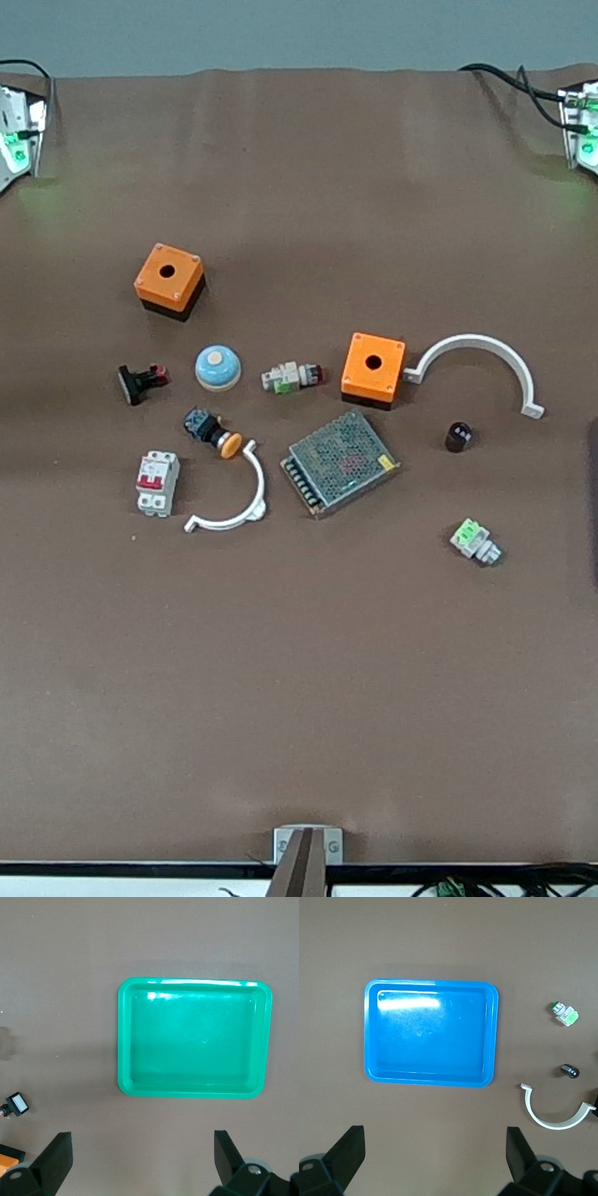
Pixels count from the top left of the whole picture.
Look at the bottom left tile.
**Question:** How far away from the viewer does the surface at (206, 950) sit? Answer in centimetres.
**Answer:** 51.8 cm.

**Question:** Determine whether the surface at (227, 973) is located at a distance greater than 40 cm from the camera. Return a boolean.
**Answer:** True

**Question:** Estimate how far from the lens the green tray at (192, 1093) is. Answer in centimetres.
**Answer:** 54.1 cm.

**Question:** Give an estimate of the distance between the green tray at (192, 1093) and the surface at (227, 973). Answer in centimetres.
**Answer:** 27.8 cm.

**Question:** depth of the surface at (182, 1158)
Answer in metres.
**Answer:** 0.592 m.

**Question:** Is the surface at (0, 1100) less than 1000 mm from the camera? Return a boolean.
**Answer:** True

